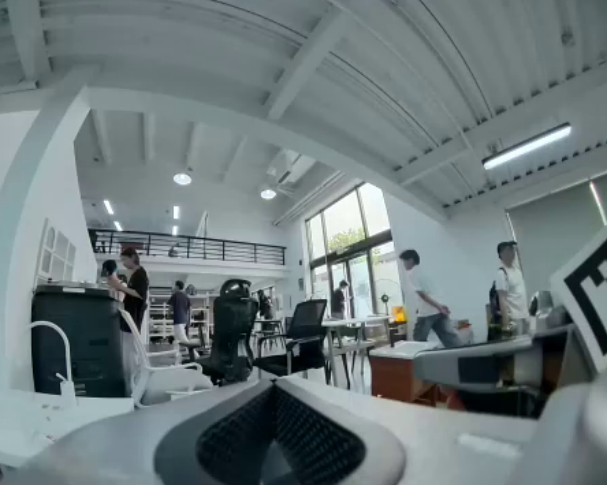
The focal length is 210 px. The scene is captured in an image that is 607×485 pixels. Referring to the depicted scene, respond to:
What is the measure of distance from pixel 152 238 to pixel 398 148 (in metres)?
6.629

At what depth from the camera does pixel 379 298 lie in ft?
15.921

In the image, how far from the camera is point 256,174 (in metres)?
6.381

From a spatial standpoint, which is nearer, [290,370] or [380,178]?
[290,370]

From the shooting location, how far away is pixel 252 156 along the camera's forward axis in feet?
18.578

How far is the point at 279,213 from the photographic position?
7601 millimetres

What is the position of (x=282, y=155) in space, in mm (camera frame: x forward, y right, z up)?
(5469, -516, 2381)

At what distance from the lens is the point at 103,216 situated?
4.525 meters

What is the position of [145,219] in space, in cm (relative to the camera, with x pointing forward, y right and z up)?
(538.0, -490.7, 89.9)

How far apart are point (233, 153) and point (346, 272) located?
15.318 feet

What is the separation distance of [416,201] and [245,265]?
5.208 meters

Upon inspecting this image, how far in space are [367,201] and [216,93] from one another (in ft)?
15.585

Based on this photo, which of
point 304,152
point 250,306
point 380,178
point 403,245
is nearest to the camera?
point 250,306

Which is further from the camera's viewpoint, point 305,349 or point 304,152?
point 304,152

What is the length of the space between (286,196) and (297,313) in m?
5.829

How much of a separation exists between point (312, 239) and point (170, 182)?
4.997 meters

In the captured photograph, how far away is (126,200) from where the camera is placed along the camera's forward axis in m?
4.732

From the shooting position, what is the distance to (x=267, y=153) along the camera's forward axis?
18.529 ft

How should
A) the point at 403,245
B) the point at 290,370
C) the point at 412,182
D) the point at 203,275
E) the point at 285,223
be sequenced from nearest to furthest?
the point at 290,370 < the point at 412,182 < the point at 403,245 < the point at 203,275 < the point at 285,223

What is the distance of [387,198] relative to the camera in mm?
4842

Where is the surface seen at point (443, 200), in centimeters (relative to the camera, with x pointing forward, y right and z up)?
(347.0, 249.5, 79.8)

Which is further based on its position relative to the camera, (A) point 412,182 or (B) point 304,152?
(A) point 412,182

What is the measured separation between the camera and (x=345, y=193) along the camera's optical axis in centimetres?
617.7
